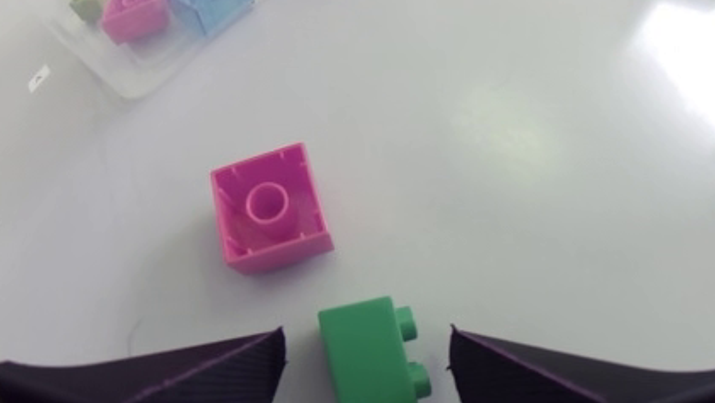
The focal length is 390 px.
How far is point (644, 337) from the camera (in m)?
0.119
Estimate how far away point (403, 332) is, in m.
0.097
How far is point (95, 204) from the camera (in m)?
0.136
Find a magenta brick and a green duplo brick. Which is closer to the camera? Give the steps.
Magenta brick: pixel (272, 208), depth ≈ 11.9 cm
Green duplo brick: pixel (374, 359), depth ≈ 9.2 cm
Comparison: 9.2 < 11.9
Answer: green duplo brick
